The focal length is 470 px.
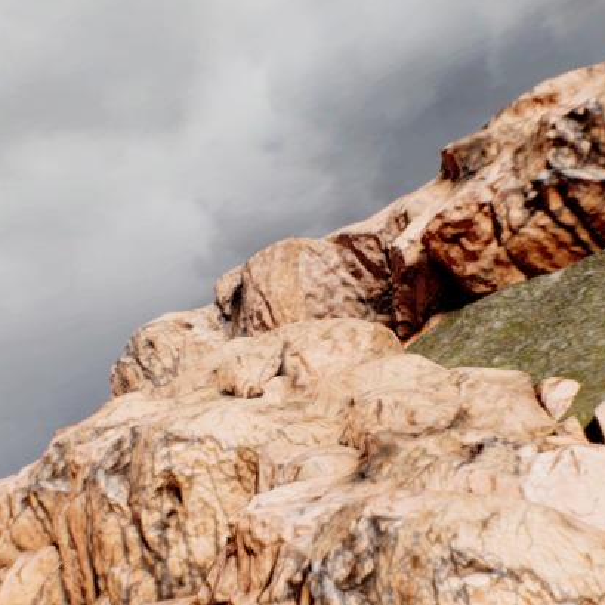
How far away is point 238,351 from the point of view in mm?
60517

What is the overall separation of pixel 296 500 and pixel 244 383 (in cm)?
2746

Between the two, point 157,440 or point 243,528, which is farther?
point 157,440

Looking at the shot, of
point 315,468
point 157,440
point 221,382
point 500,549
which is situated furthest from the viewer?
point 221,382

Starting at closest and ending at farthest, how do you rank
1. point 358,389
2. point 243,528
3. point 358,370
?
point 243,528
point 358,389
point 358,370

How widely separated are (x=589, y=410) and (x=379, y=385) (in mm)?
16218

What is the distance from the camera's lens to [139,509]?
112ft

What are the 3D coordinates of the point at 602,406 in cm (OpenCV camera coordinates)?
(1544, 541, 2341)

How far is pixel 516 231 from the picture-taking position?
4914 centimetres

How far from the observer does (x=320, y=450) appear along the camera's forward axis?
32.9 m

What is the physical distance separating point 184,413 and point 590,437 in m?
29.5

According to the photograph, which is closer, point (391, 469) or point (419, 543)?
point (419, 543)

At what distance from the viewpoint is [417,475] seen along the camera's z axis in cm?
2266

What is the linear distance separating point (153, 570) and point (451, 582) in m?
26.3

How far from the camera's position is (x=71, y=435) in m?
50.2

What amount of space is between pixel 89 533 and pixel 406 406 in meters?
27.3

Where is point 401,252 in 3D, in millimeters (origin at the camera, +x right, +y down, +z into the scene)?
(13734, -6554, 65775)

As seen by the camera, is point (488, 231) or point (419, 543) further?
point (488, 231)

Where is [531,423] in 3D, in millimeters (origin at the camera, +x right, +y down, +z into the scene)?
(13383, 7175, 26601)

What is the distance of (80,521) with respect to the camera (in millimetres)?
38655

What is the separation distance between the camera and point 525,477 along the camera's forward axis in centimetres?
1954

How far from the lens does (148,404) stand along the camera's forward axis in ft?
177

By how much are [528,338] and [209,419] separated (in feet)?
89.5
